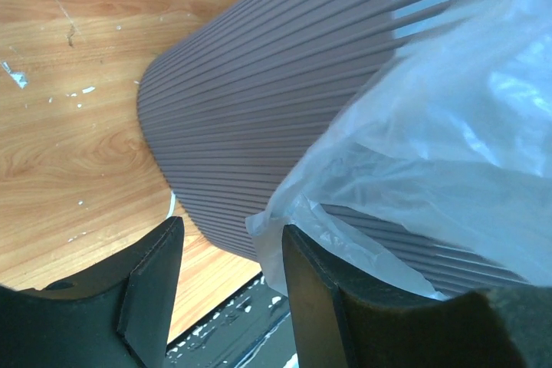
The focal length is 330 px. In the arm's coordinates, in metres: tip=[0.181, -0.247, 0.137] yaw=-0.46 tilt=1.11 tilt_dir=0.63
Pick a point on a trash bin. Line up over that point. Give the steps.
Trash bin: pixel (263, 100)
Where the gripper would land: (115, 216)
Error right in the picture ≈ 0.011 m
Error up in the picture ≈ 0.058 m
Picture right, in the arm's axes = (cos(yaw), sin(yaw)) = (cos(-0.46), sin(-0.46)) = (0.896, -0.444)
Picture up, in the arm's axes = (-sin(yaw), cos(yaw)) = (0.444, 0.896)
Move = error right * picture right + error up * picture up = 0.011 * (0.896, -0.444) + 0.058 * (0.444, 0.896) = (0.036, 0.047) m
Target = tip + move = (0.181, -0.247) + (0.036, 0.047) = (0.217, -0.200) m
Length of the move = sqrt(0.036^2 + 0.047^2) = 0.059 m
Lined up before moving (within 0.02 m)? 0.059 >= 0.02, so no
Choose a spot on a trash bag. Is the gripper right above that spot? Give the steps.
Trash bag: pixel (455, 153)
Where the gripper would land: (115, 216)
Error right in the picture ≈ 0.020 m
Error up in the picture ≈ 0.028 m
Picture right, in the arm's axes = (cos(yaw), sin(yaw)) = (cos(-0.46), sin(-0.46)) = (0.896, -0.444)
Picture up, in the arm's axes = (-sin(yaw), cos(yaw)) = (0.444, 0.896)
Move = error right * picture right + error up * picture up = 0.020 * (0.896, -0.444) + 0.028 * (0.444, 0.896) = (0.030, 0.016) m
Target = tip + move = (0.181, -0.247) + (0.030, 0.016) = (0.211, -0.231) m
Length of the move = sqrt(0.030^2 + 0.016^2) = 0.034 m
Lined up (within 0.02 m)? 0.034 >= 0.02, so no
